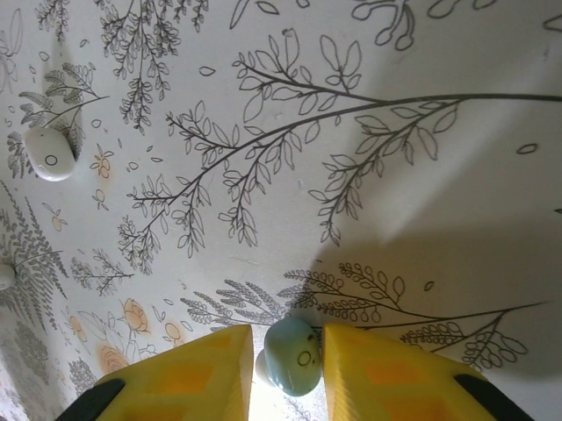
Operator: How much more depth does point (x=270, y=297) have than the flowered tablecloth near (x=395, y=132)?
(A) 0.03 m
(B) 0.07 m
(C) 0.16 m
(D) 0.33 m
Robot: (A) 0.03 m
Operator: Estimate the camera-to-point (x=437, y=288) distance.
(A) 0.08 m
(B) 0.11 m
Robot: (A) 0.08 m
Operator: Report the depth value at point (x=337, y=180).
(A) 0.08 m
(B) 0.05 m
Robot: (A) 0.08 m
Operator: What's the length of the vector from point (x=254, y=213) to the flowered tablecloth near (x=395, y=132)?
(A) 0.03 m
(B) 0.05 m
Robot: (B) 0.05 m
